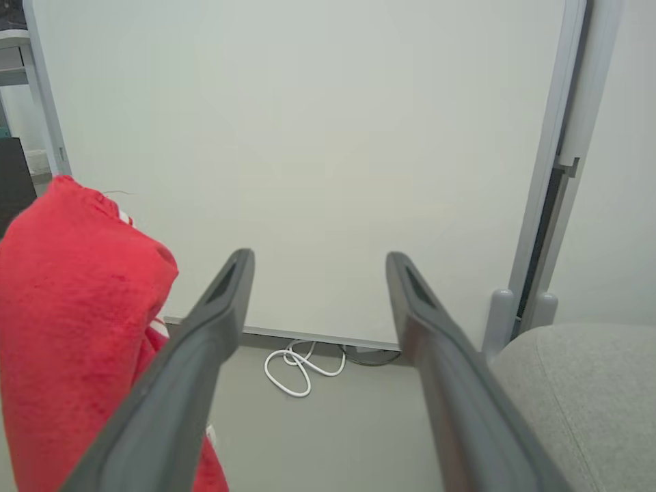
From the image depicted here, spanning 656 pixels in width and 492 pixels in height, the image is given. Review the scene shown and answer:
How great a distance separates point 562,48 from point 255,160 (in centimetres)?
54.3

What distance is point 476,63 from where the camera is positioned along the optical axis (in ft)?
1.725

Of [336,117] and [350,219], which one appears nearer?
[336,117]

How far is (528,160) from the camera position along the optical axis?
1.869 ft

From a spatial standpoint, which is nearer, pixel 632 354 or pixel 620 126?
pixel 632 354

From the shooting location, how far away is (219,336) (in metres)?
0.082

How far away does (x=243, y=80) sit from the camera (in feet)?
1.965

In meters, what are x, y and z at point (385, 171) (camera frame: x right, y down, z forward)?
(0.106, -0.138, 0.620)

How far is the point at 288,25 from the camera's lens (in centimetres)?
55.1

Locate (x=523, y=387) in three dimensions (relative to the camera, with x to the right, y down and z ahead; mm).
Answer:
(205, 149, 349)

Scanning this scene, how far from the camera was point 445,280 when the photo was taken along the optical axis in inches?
27.04

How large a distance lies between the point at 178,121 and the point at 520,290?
29.92 inches

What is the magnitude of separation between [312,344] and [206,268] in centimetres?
33.4

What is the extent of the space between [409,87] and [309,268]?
0.403 meters

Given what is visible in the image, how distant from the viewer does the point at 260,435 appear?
639mm

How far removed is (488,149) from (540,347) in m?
0.345

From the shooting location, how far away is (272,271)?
75.2 cm

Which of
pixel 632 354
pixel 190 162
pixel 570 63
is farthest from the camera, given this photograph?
pixel 190 162

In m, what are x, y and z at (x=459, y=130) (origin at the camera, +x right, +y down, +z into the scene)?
(0.225, -0.197, 0.570)

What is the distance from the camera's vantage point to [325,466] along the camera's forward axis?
1.923 feet

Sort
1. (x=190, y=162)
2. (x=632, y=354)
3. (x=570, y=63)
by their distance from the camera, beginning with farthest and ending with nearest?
(x=190, y=162)
(x=570, y=63)
(x=632, y=354)

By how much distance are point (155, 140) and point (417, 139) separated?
0.520 meters

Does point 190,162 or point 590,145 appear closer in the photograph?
point 590,145
